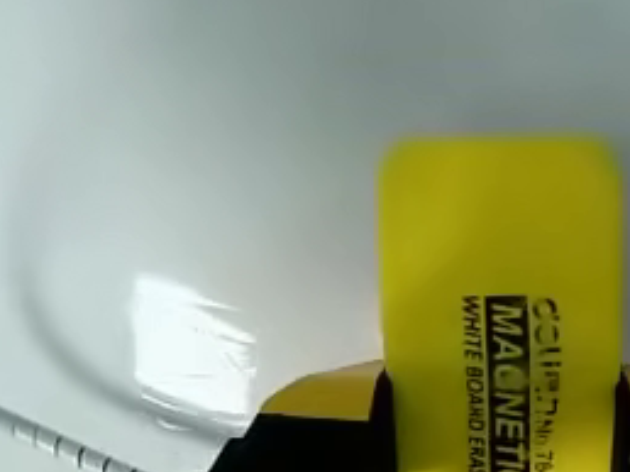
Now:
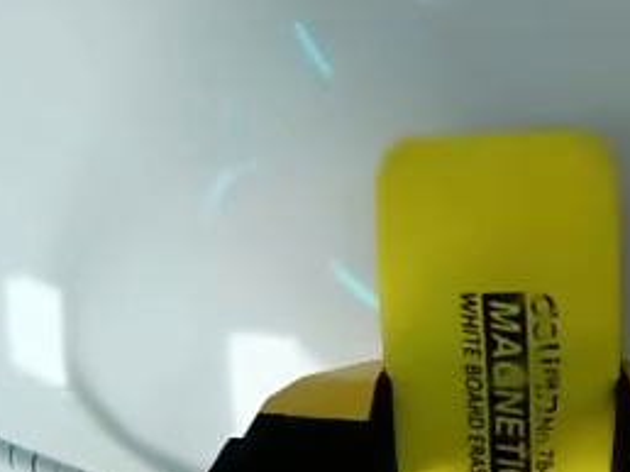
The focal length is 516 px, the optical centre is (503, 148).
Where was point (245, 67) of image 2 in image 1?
[84, 31]
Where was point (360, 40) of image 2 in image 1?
[163, 16]
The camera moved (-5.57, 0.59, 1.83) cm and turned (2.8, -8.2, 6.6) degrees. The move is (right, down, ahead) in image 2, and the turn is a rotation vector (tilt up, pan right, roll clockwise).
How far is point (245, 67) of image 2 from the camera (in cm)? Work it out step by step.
In image 1: (84, 31)
Lens distortion: too large to triangulate
Depth ≈ 14.0 cm
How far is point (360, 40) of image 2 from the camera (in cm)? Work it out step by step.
In image 1: (163, 16)
Lens distortion: too large to triangulate
Depth ≈ 13.9 cm
